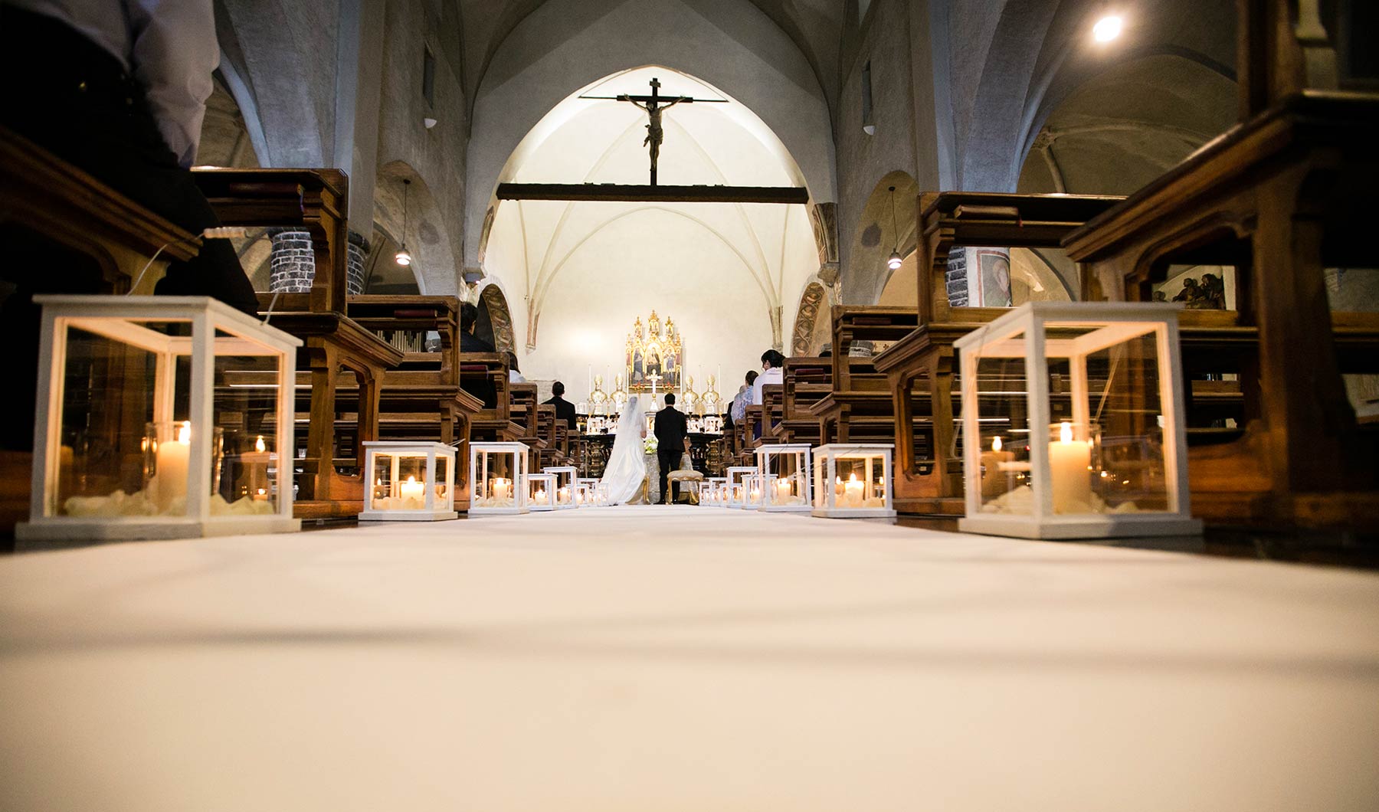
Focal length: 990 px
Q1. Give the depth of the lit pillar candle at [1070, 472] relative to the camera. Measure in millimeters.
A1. 1500 mm

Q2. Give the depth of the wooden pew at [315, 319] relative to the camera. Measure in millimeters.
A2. 2271 mm

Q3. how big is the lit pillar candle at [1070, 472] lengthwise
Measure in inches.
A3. 5.3 in

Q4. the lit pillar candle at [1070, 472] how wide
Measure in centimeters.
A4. 6.1 cm

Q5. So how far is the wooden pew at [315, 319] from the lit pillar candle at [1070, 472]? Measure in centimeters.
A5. 166.4 cm

